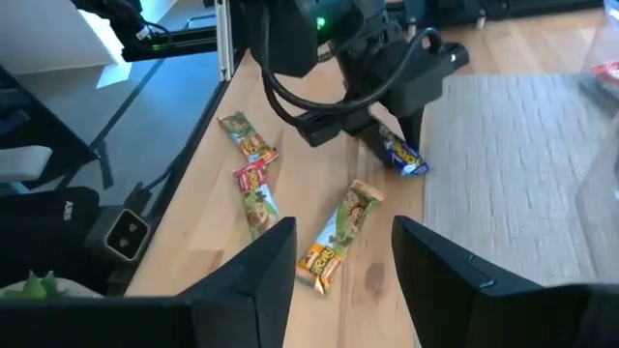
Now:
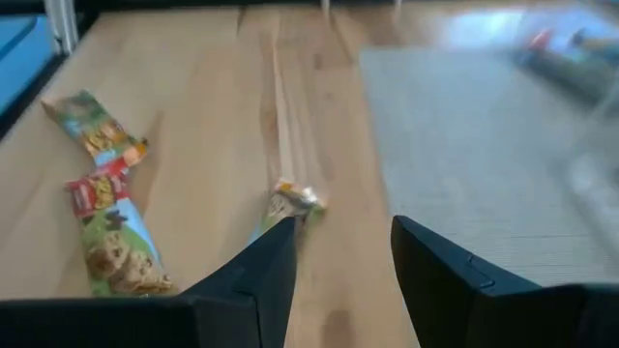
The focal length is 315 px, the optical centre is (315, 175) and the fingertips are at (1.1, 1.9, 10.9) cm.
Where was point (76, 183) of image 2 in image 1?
[240, 172]
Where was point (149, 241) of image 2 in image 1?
[276, 210]
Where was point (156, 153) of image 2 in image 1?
[280, 157]
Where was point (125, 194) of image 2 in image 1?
[264, 182]
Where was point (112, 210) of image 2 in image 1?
[258, 190]
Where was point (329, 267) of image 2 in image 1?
[377, 237]
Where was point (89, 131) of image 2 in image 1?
[244, 141]
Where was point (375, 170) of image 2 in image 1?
[422, 179]
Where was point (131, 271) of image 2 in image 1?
[268, 224]
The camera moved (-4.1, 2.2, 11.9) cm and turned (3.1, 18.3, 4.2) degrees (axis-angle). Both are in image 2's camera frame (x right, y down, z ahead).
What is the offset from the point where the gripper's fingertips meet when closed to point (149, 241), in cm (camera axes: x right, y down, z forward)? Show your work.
Match in image 1: (276, 210)
Lens distortion: small, but the point shifts too little to triangulate reliably
Estimated depth ≈ 18.7 cm
Right of the camera = (x - centre x) · depth / focal length = (149 - 315) · 18.7 / 315 = -9.9 cm
Down from the camera = (y - centre y) · depth / focal length = (241 - 175) · 18.7 / 315 = 3.9 cm
Offset = (right, down, depth) - fingertips = (-9.9, 3.9, 18.7) - (1.1, 1.9, 10.9) = (-11.0, 2.0, 7.8) cm
Would closing now pinch that exact spot? no
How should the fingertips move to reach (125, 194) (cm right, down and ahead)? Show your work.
Match in image 1: (264, 182)
Lens distortion: small, but the point shifts too little to triangulate reliably
Estimated depth ≈ 20.6 cm
Right of the camera ≈ -12.6 cm
Down from the camera ≈ 1.3 cm
Offset = (right, down, depth) - fingertips = (-12.6, 1.3, 20.6) - (1.1, 1.9, 10.9) = (-13.7, -0.6, 9.7) cm
Would closing now pinch that exact spot? no
